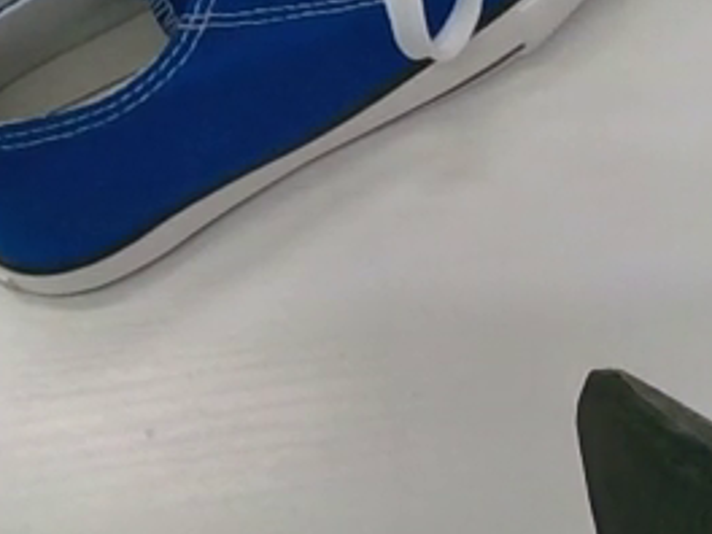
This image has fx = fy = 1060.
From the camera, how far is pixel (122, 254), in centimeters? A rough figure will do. 29 cm
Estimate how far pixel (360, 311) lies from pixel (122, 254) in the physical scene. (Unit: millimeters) 70 mm
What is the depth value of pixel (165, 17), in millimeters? 284 mm
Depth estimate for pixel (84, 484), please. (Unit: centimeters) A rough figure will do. 29 cm
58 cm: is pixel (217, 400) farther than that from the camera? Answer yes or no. no
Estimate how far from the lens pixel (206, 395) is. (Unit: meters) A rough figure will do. 0.30 m
